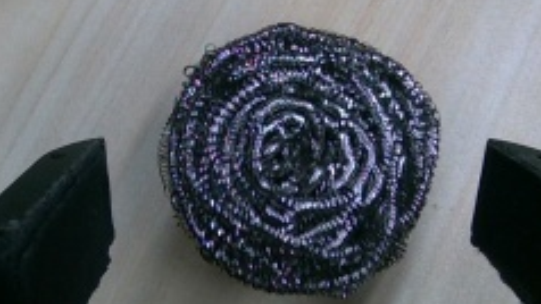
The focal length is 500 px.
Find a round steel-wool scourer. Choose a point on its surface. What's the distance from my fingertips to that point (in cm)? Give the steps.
Where the fingertips would meet: pixel (292, 169), depth ≈ 11.4 cm
Round steel-wool scourer: pixel (301, 132), depth ≈ 9.6 cm
Ahead = object depth - fingertip depth = 9.6 - 11.4 = -1.8 cm
Right of the fingertips ≈ 0.0 cm
Down from the fingertips ≈ -0.8 cm
Total distance = √(ahead² + right² + down²) = √((-1.8)² + 0.0² + (-0.8)²) = 2.0 cm
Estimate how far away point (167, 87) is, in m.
0.14
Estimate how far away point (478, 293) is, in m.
0.13
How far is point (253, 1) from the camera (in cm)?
14.3
